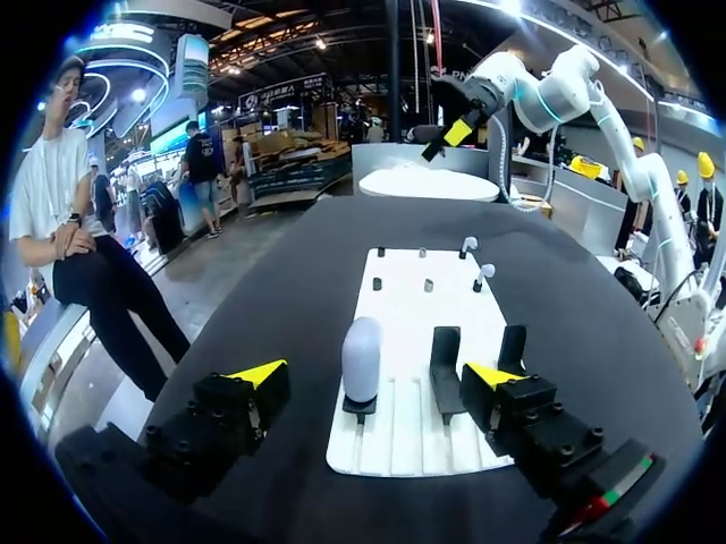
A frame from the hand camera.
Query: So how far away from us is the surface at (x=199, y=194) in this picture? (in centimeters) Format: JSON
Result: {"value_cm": 193.8}
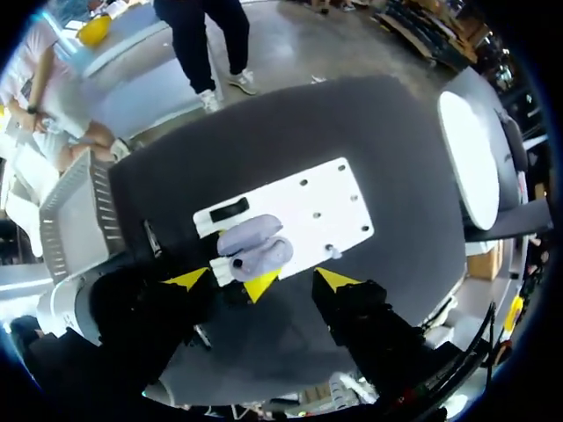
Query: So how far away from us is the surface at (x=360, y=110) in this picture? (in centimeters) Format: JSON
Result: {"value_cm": 34.0}
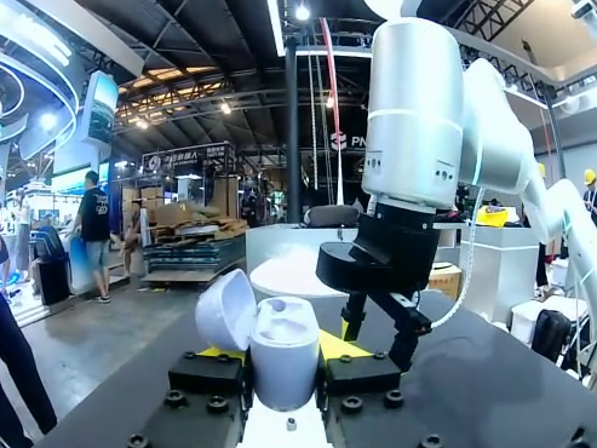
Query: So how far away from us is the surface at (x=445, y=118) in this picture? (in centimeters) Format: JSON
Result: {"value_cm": 17.5}
